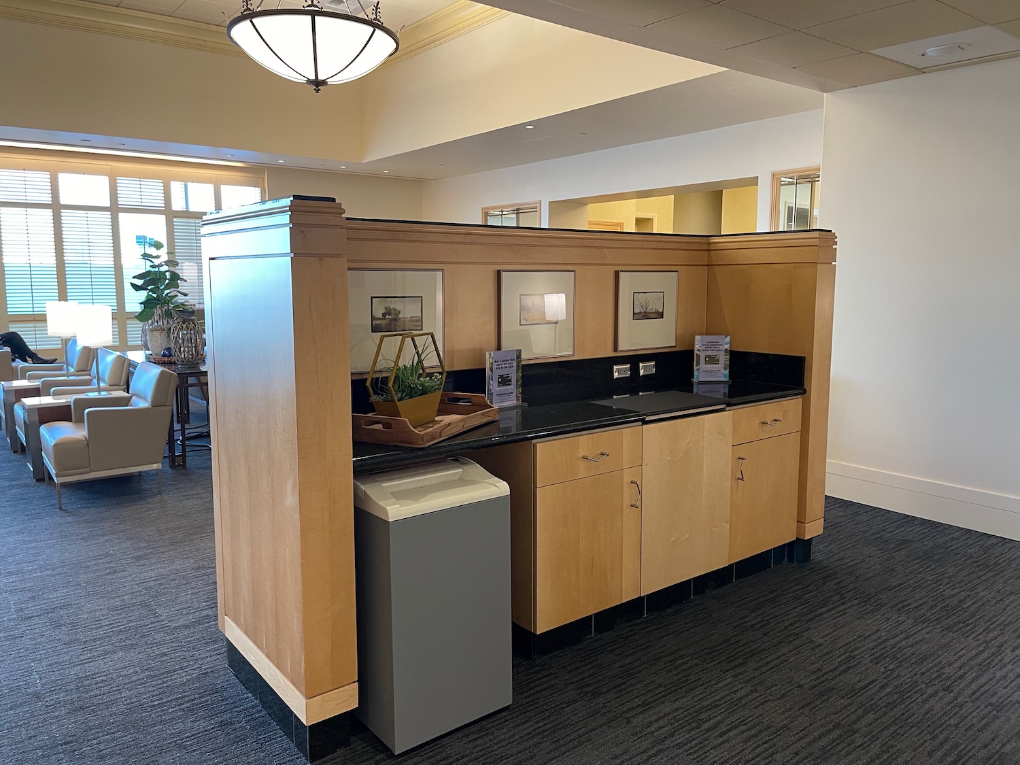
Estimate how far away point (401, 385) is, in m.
2.615
